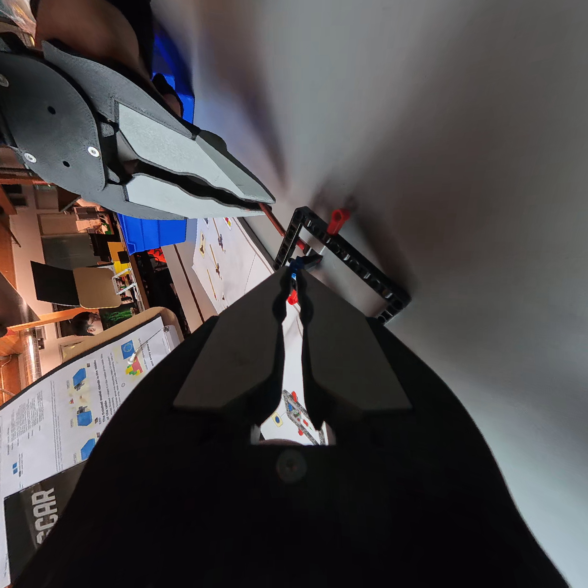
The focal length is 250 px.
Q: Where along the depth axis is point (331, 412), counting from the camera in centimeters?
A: 6.9 centimetres
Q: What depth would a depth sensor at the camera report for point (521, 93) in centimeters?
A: 9.0 centimetres
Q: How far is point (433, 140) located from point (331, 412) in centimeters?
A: 12.7 centimetres
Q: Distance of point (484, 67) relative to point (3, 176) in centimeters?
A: 645.4 centimetres
